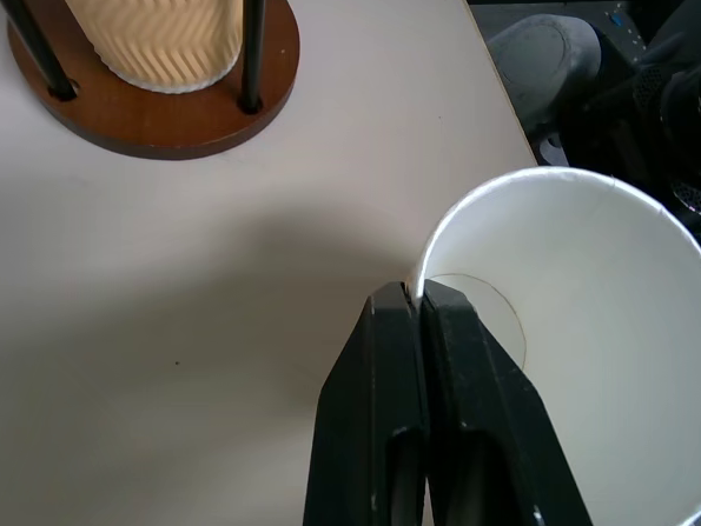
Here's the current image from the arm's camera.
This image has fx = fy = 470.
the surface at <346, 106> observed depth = 20.7cm
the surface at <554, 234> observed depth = 11.8cm
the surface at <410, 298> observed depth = 8.6cm
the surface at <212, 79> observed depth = 17.4cm
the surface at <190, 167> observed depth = 18.5cm
